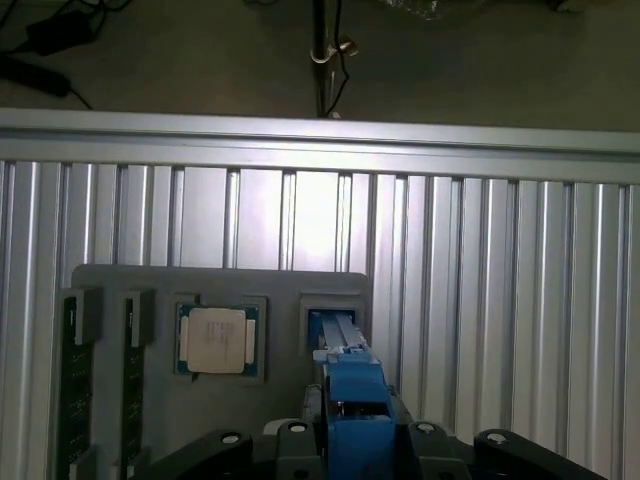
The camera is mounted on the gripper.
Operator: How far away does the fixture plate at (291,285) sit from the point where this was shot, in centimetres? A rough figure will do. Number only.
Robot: 27
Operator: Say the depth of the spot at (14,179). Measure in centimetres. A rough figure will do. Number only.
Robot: 28
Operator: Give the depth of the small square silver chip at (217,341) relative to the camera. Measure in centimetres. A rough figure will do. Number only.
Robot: 25
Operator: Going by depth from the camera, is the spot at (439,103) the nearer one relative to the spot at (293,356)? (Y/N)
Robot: N
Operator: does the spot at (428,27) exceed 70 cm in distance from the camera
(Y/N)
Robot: Y
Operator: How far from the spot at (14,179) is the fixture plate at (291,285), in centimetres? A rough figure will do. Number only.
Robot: 21
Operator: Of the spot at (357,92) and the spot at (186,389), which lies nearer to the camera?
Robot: spot at (186,389)
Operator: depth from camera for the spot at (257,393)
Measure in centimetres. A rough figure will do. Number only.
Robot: 27
